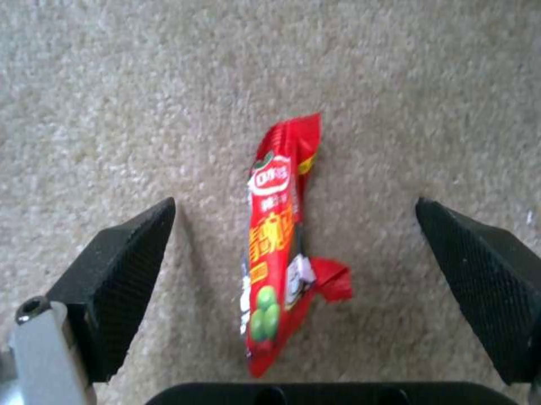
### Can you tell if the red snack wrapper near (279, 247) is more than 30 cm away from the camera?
No.

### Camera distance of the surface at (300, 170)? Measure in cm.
11 cm.

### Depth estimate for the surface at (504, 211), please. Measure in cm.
11 cm.

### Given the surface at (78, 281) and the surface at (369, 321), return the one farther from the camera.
The surface at (369, 321).

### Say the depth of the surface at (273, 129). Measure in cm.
11 cm.

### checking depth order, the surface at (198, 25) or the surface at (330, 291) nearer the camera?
The surface at (330, 291).

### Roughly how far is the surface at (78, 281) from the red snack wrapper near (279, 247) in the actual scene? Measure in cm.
6 cm.

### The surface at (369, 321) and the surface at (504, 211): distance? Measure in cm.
7 cm.

